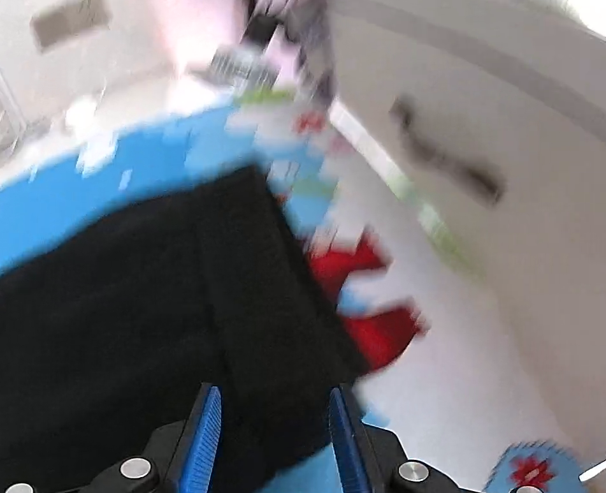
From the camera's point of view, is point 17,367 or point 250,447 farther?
point 17,367

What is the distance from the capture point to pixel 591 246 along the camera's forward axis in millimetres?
138

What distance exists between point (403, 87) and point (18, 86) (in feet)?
2.899

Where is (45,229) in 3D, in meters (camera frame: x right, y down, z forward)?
(-0.267, -0.026, 0.348)

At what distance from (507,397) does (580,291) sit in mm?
74

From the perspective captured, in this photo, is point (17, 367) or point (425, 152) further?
point (425, 152)

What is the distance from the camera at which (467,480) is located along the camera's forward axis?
0.513 ft

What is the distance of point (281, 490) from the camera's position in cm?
16.2

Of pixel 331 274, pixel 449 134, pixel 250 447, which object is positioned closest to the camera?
pixel 250 447

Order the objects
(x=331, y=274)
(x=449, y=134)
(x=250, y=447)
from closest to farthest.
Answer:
(x=250, y=447) < (x=449, y=134) < (x=331, y=274)

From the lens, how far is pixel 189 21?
2.475 ft

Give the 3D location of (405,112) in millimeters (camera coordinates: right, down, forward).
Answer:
(77, -102, 277)

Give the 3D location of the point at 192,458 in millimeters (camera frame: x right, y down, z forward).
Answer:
(-24, 46, 74)

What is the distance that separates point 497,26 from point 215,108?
0.409 m

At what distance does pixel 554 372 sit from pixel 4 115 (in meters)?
1.070

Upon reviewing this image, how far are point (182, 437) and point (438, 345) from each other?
0.171m

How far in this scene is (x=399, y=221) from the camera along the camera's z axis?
0.293 meters

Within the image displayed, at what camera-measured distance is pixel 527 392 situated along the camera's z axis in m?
0.187

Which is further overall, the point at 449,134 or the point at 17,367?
the point at 449,134

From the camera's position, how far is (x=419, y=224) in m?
0.288

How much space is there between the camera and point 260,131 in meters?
0.424

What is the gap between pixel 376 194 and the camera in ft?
1.051

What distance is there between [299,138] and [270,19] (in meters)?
0.296
